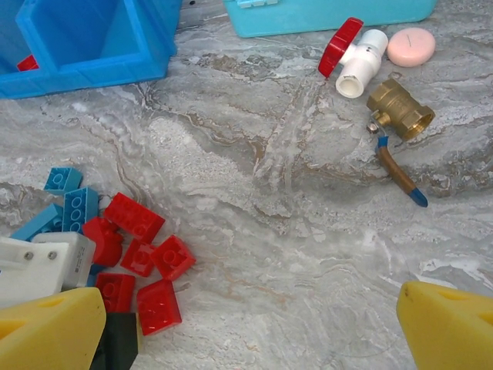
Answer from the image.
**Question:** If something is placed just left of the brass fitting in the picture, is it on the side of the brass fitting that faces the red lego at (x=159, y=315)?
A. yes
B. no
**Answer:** A

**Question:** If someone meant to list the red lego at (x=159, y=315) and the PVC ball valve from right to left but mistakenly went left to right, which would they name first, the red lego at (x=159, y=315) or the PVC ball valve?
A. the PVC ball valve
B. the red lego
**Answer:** B

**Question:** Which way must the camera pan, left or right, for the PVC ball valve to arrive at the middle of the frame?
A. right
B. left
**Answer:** A

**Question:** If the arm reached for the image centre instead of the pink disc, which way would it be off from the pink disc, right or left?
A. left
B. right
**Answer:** A

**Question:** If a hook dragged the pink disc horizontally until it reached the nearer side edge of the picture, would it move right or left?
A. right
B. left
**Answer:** A

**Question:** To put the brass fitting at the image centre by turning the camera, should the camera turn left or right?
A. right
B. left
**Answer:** A

